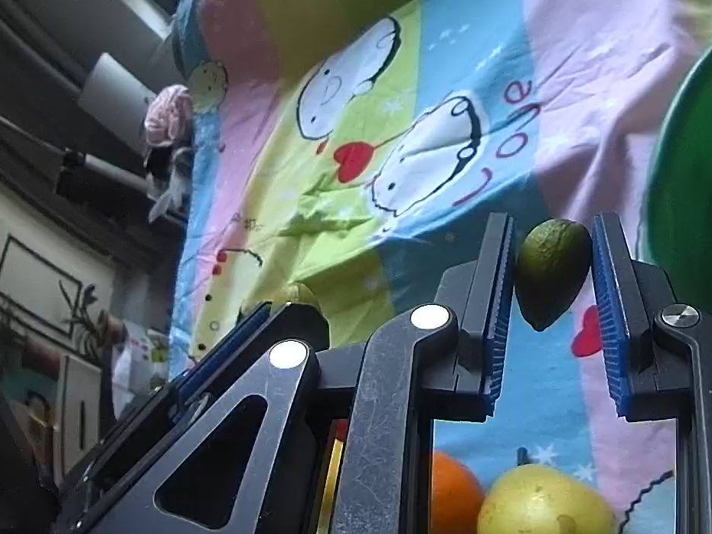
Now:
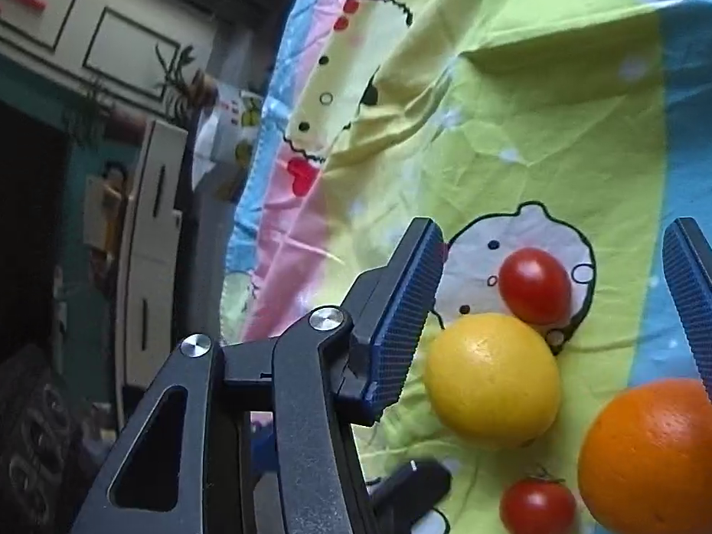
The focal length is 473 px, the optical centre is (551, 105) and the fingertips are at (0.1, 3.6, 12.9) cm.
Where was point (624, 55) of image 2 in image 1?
[365, 276]
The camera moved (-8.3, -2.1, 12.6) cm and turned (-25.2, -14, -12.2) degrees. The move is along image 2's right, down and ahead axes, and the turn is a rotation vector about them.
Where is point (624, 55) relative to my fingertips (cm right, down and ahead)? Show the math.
Same point in image 1: (365, 276)
Lens distortion: too large to triangulate
Depth by eye ≈ 18.5 cm
Right of the camera = (x - centre x) * depth / focal length = (624 - 551) * 18.5 / 473 = 2.9 cm
Down from the camera = (y - centre y) * depth / focal length = (55 - 105) * 18.5 / 473 = -2.0 cm
Offset = (right, down, depth) - fingertips = (2.9, -2.0, 18.5) - (0.1, 3.6, 12.9) = (2.8, -5.6, 5.6) cm
Would closing now pinch that exact spot? no
